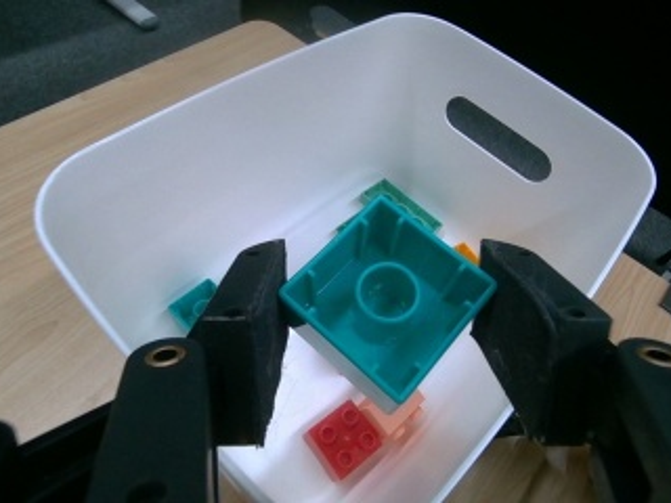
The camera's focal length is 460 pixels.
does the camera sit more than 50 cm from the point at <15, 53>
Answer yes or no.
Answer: Yes.
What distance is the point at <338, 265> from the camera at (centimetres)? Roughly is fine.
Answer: 10
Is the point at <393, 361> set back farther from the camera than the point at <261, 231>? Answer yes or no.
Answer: No.
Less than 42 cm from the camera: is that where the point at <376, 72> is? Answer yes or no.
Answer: Yes.
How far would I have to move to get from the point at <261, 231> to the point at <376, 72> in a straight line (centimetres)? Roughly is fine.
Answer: 13
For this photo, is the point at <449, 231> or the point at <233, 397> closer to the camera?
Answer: point at <233, 397>
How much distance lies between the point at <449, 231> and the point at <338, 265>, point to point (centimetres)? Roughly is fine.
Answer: 28
